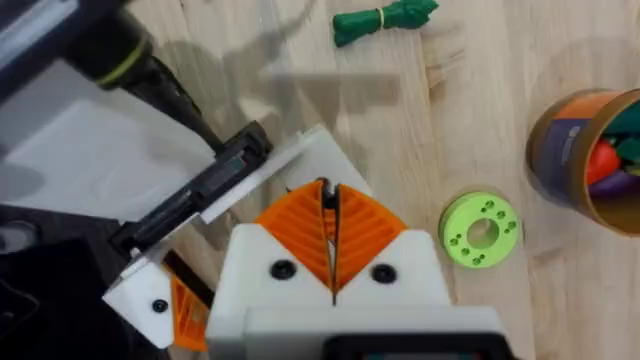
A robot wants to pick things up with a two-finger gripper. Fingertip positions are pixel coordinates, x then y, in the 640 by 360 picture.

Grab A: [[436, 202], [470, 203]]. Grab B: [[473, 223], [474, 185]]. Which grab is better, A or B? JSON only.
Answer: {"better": "B", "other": "finger_hits_object"}

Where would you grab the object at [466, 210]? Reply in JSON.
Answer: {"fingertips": [[425, 226], [478, 232]]}

